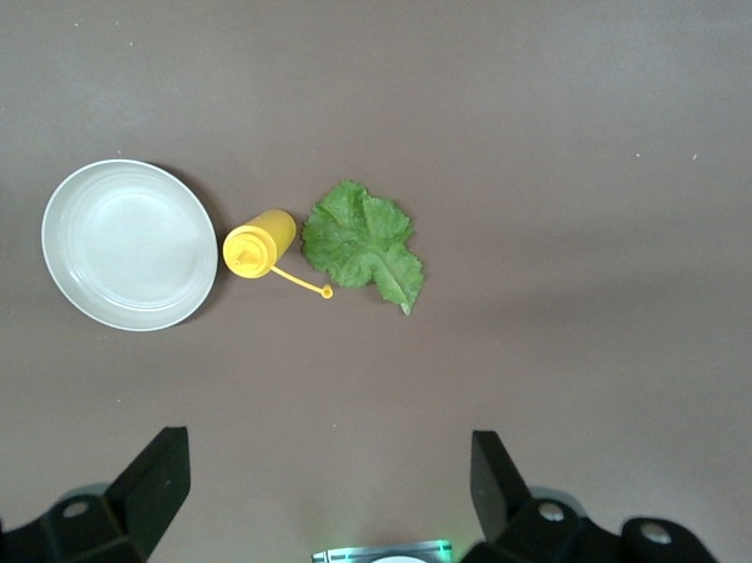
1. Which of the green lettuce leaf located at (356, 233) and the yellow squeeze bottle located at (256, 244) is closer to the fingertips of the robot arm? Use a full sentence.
The fingertips lie closer to one of the green lettuce leaf located at (356, 233) and the yellow squeeze bottle located at (256, 244): the yellow squeeze bottle.
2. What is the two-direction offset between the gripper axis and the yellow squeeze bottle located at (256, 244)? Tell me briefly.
Shift 3.1 inches left and 1.9 inches up.
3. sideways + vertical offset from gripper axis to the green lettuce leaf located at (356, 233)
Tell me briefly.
Shift 0.1 inches right and 2.0 inches up.
